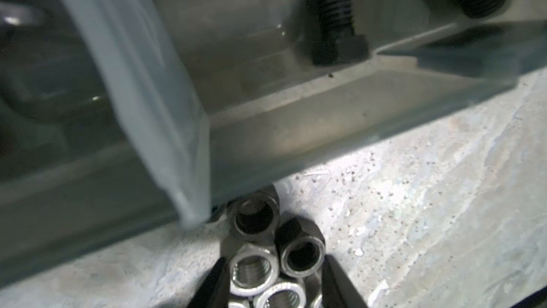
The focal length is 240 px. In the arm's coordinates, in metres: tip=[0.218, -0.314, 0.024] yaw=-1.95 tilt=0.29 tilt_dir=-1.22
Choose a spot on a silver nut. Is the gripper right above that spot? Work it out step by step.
Silver nut: at (281, 302)
Going straight down, the gripper lands at: (269, 254)
Gap right in the image ≈ 0.006 m
Gap up in the image ≈ -0.029 m
Image right, in the arm's axes = (cos(yaw), sin(yaw)) = (cos(-1.95), sin(-1.95)) = (-0.370, -0.929)
Image up, in the arm's axes = (-sin(yaw), cos(yaw)) = (0.929, -0.370)
Move = gap right × image right + gap up × image up = 0.006 × (-0.370, -0.929) + (-0.029) × (0.929, -0.370) = (-0.029, 0.005) m
Goal = tip + move = (0.218, -0.314) + (-0.029, 0.005) = (0.189, -0.309) m
Distance to move = √((-0.029)² + 0.005²) = 0.029 m
Lined up (within 0.02 m)? 0.029 ≥ 0.02, so no
